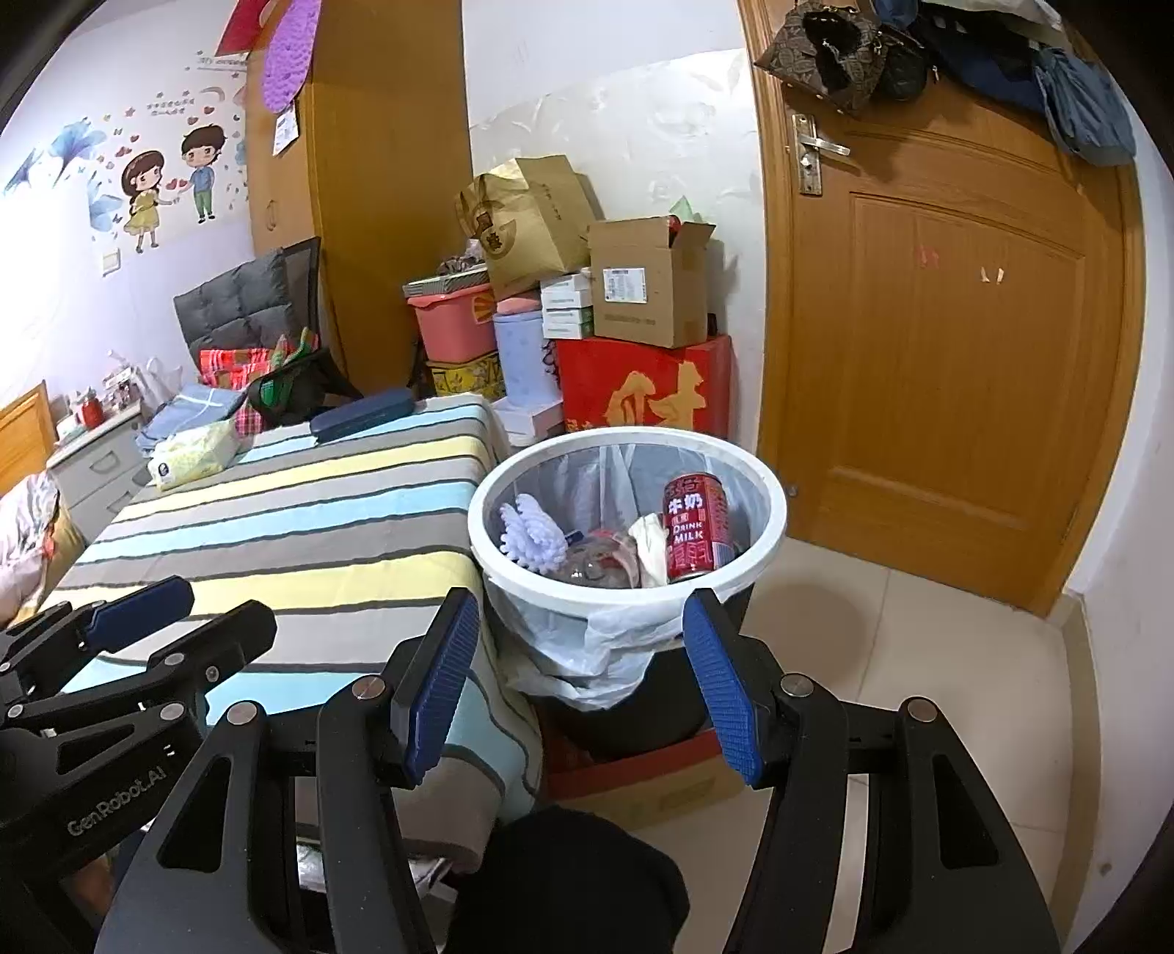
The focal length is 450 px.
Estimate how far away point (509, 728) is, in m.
0.264
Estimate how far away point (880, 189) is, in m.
0.553
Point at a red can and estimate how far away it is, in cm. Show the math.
Position in the image: (695, 498)
Edges: (667, 530), (728, 521)
Span in pixels = sqrt((728 - 667)^2 + (530 - 521)^2) = 62 px
Real span ≈ 4.4 cm
Distance from the camera = focal length * real span / span in pixels = 450 * 4.4 / 62 = 31.9 cm
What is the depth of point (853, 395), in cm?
79.3
